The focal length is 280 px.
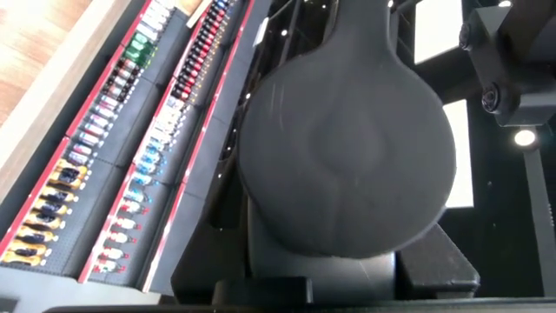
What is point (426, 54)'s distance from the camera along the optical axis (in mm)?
3108

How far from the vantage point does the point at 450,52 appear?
9.587 feet

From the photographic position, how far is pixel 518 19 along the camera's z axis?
0.179 meters

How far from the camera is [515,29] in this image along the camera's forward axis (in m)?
0.182

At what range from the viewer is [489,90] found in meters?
0.201

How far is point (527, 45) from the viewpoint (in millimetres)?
173

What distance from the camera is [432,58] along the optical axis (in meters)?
3.048

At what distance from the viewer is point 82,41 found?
0.510 metres
